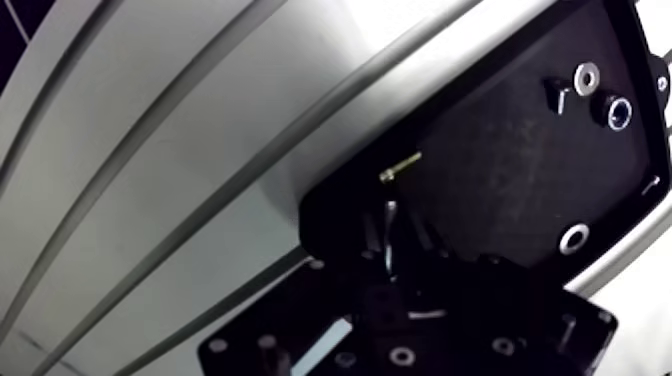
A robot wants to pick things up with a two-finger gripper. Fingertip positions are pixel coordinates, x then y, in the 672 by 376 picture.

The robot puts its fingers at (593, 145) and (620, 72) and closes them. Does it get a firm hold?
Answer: Yes

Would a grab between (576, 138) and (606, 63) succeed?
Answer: No

